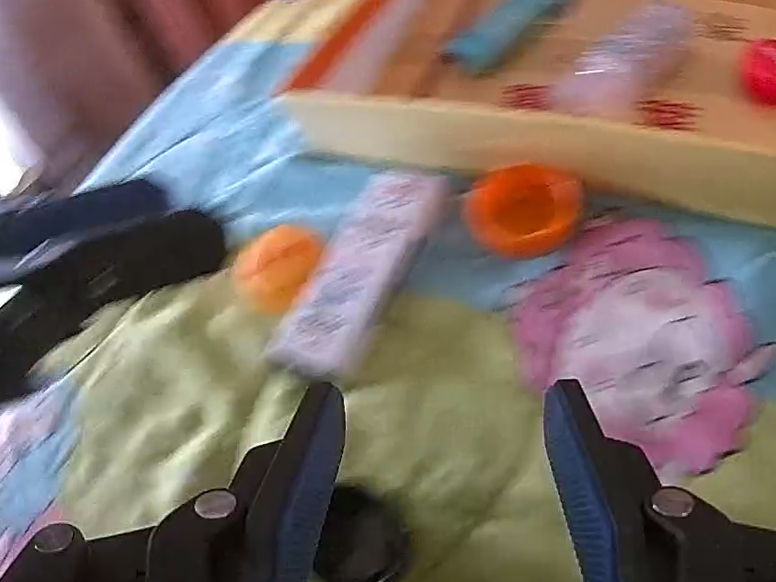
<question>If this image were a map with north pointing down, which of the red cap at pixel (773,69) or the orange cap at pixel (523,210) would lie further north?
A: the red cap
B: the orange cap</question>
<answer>B</answer>
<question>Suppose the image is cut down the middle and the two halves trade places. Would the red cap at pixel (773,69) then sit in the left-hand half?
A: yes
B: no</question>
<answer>A</answer>
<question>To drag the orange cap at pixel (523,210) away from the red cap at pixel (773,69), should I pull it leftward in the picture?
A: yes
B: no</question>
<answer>A</answer>
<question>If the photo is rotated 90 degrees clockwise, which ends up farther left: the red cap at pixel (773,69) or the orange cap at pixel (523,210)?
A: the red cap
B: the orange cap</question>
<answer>B</answer>
